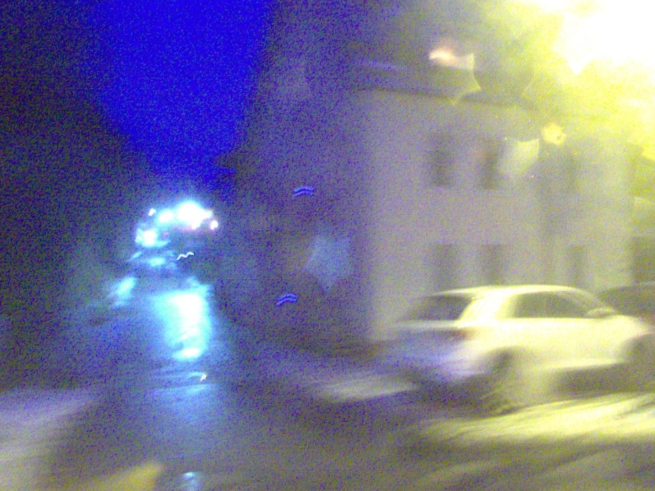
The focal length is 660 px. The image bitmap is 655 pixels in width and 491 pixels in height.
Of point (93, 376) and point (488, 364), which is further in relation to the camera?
point (93, 376)

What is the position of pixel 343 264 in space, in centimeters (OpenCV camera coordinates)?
(46, 51, 1867)

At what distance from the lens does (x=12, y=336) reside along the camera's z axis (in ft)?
56.4

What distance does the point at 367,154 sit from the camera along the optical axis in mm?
16955

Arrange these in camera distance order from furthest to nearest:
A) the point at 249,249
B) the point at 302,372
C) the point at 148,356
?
the point at 249,249
the point at 148,356
the point at 302,372

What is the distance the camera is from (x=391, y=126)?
1698cm

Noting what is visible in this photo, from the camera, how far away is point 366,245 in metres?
17.0

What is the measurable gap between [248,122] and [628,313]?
17744 mm

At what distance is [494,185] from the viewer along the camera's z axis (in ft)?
60.4

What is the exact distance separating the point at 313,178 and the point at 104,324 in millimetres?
13628

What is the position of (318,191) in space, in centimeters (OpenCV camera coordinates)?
(-25, -157, 1985)

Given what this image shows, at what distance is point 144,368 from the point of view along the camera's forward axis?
17.3 meters

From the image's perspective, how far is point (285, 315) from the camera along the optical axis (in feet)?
73.8

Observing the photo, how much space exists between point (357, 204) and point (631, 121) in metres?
9.76

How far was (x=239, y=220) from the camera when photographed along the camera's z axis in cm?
2756

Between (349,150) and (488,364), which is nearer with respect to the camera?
(488,364)

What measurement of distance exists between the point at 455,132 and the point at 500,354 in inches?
421

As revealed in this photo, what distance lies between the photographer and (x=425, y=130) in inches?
684

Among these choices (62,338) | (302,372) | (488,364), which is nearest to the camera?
(488,364)

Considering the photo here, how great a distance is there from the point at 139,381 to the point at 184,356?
394 centimetres

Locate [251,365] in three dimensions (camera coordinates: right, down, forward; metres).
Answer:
(-1.86, 2.87, 16.44)

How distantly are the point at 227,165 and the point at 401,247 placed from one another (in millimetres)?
13363

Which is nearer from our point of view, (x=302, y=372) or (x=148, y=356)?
(x=302, y=372)
